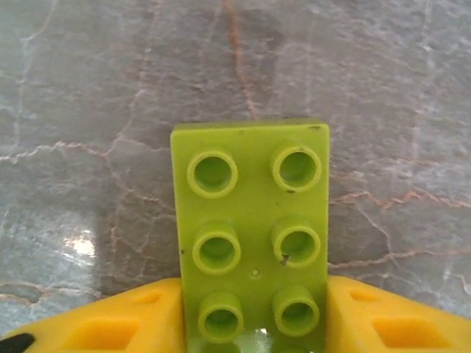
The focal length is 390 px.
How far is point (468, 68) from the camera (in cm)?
8.7
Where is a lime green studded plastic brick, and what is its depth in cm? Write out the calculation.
Pixel: (251, 180)
Opposite edges: (181, 253), (326, 253)
Apparent size = 326 - 181 = 145 px
Real size ≈ 3.0 cm
Distance = focal length · real size / apparent size = 390 · 3.0 / 145 = 8.1 cm
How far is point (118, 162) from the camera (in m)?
0.084
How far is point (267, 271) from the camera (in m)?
0.080
